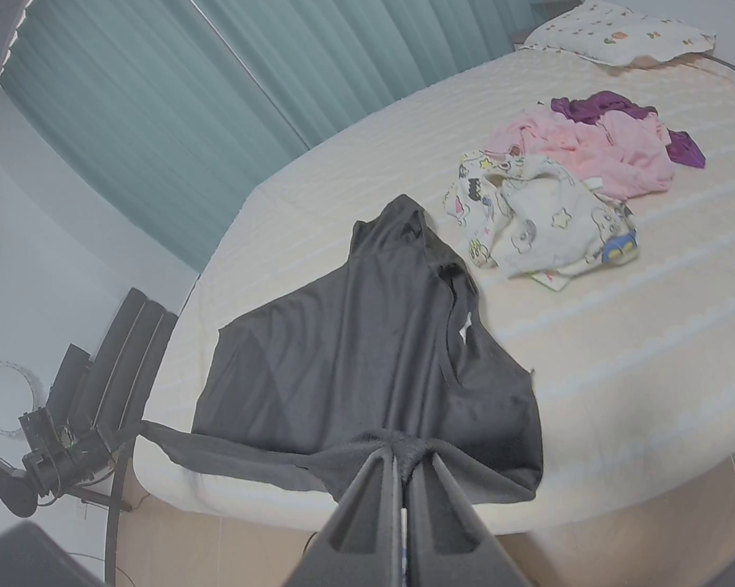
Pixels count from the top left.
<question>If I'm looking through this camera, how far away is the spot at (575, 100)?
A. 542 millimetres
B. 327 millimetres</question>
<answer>B.</answer>
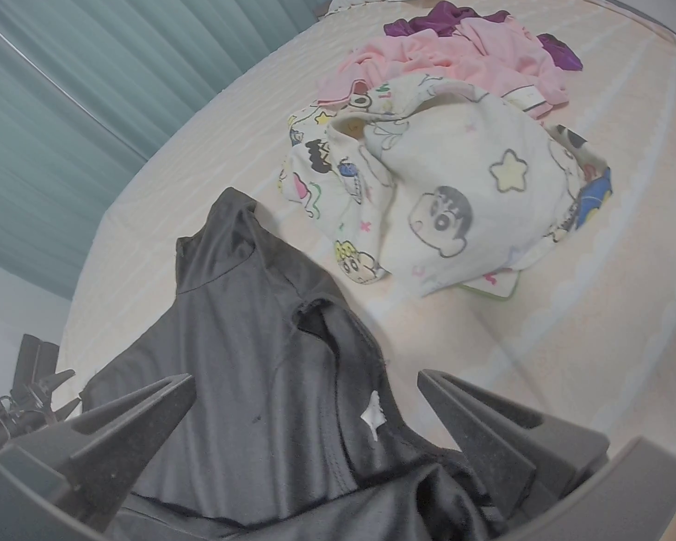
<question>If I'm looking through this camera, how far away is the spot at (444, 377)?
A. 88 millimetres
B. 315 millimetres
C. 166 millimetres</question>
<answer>A.</answer>
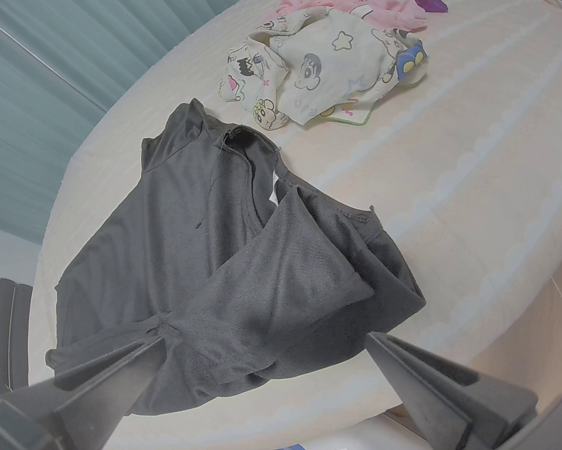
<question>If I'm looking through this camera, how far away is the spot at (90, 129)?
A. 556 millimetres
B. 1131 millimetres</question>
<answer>B.</answer>
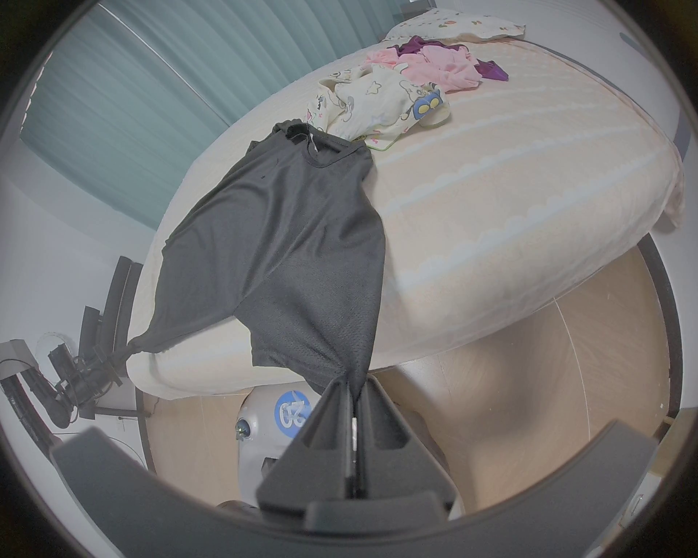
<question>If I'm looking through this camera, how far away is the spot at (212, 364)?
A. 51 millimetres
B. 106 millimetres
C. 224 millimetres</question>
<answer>C.</answer>
